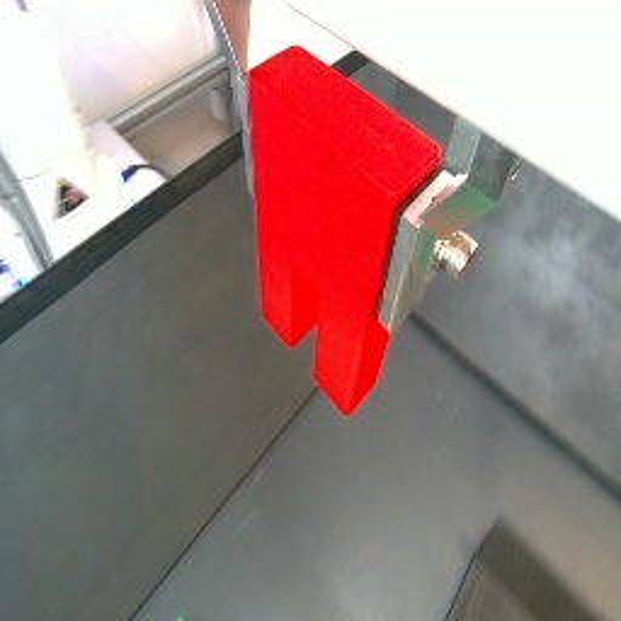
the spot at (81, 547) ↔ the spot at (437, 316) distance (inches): 16.5
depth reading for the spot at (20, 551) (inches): 11.5
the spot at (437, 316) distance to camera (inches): 19.0
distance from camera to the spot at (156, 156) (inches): 35.8
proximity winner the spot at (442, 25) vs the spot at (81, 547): spot at (442, 25)
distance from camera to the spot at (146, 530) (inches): 13.5
